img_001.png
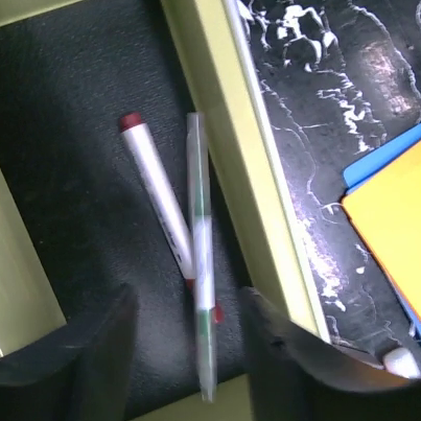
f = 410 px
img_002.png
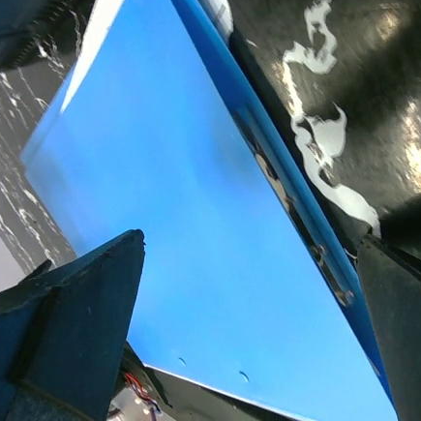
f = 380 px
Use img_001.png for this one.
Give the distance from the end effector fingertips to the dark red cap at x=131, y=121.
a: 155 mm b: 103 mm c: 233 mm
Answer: b
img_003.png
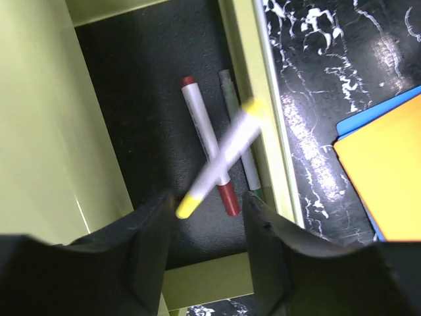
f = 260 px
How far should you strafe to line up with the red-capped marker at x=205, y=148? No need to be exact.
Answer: 3 mm left
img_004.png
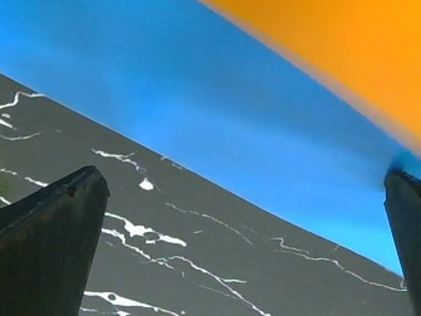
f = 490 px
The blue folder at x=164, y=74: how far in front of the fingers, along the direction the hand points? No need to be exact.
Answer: 20 mm
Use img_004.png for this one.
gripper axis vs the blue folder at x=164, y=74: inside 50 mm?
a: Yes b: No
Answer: a
